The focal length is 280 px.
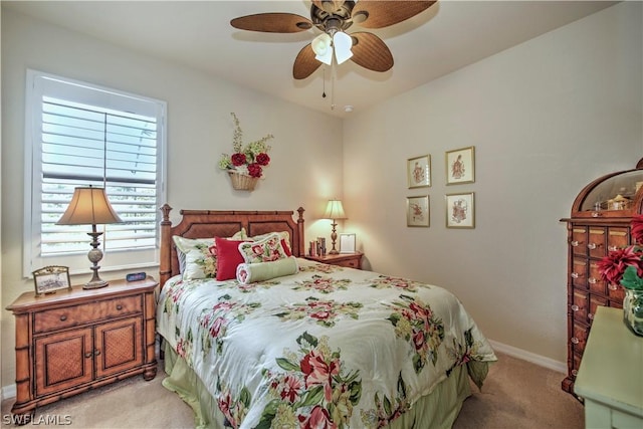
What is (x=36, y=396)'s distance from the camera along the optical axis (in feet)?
5.75

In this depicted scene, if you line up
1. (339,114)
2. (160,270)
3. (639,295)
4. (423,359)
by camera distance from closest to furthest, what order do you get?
1. (639,295)
2. (423,359)
3. (160,270)
4. (339,114)

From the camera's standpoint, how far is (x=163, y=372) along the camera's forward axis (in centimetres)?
227

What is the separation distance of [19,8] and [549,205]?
4.26 m

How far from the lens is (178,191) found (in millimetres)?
2762

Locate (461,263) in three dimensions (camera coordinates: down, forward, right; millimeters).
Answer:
(502, 2893, 1429)

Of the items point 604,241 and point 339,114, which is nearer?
point 604,241

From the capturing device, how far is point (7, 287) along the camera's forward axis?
1999mm

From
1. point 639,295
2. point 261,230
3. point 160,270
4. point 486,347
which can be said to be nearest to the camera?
point 639,295

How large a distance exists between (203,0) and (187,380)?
2617mm

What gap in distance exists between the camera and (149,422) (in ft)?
5.66

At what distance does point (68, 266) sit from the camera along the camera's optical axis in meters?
2.20

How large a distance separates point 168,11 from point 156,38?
41 centimetres

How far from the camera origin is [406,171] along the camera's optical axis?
3.38 m

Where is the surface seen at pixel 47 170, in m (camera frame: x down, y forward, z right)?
(-0.33, 2.14, -2.06)

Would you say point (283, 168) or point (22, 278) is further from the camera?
point (283, 168)

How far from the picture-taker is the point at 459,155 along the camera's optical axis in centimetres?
289

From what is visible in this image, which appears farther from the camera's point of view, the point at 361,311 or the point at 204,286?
the point at 204,286

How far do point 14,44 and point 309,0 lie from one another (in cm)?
214

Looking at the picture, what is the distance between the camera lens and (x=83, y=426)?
169cm

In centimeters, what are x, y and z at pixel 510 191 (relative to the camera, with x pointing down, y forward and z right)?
(-21, 256, 171)

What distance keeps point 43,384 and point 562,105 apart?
418 centimetres

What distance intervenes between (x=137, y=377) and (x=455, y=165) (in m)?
3.40
